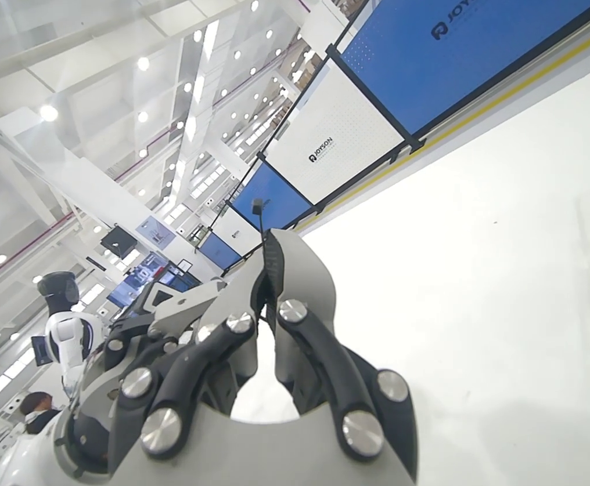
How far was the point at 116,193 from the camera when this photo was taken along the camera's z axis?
495.1 cm

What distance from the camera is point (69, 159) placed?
175.73 inches

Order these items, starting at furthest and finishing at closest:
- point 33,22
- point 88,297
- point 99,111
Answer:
point 88,297
point 99,111
point 33,22

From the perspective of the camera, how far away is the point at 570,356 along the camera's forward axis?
0.163 m

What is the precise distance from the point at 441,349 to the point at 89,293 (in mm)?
7059

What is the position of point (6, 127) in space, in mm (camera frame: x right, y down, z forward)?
(-4023, -1612, 3315)

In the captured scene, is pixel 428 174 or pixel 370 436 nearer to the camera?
pixel 370 436

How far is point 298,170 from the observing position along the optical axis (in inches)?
122.28

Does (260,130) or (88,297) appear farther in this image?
(260,130)

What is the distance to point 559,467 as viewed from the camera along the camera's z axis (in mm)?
133

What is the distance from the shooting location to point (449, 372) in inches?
8.11

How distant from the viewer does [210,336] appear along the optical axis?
0.079 meters

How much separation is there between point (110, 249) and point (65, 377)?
5033 mm

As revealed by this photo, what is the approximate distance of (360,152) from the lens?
2.640 metres

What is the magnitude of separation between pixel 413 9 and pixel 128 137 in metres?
6.123

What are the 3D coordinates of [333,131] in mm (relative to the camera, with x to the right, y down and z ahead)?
(369, -1066, 2601)

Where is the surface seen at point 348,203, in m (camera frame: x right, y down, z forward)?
(0.559, -0.403, 2.785)

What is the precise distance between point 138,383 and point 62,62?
19.789 feet

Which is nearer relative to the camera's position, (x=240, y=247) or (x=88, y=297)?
(x=240, y=247)

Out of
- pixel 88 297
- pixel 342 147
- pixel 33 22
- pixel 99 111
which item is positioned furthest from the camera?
pixel 88 297

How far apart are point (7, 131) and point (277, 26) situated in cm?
614.3

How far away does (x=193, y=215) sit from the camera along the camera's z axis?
6.543 meters

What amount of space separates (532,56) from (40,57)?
594.9cm
